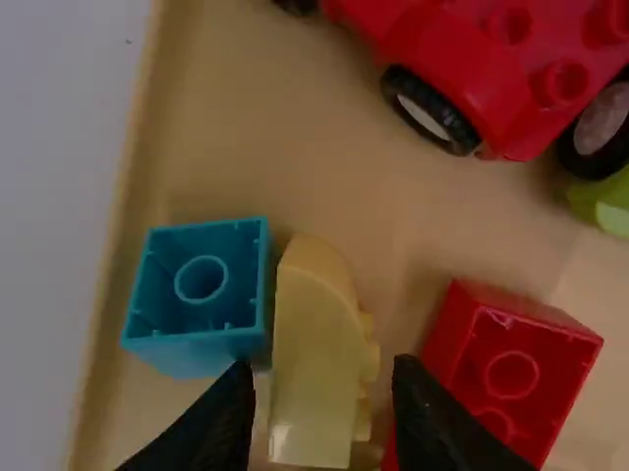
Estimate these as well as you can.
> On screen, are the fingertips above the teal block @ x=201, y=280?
No.
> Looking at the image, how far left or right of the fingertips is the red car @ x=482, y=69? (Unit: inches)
The sideways correction needed to align the end effector with the red car @ x=482, y=69 is 1.2 inches right.
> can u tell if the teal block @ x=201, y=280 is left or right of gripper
To line up with the teal block @ x=201, y=280, the gripper must shift left.
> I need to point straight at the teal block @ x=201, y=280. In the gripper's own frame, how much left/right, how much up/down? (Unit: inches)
The alignment correction needed for the teal block @ x=201, y=280 in the end effector's frame is 1.2 inches left and 0.9 inches up.
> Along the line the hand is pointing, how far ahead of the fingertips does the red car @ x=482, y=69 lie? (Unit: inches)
The approach depth from the fingertips to the red car @ x=482, y=69 is about 0.4 inches.
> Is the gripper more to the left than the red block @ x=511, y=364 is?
Yes.
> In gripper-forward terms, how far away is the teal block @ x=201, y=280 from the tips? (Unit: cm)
To be level with the teal block @ x=201, y=280, the gripper must still advance 0.9 centimeters.
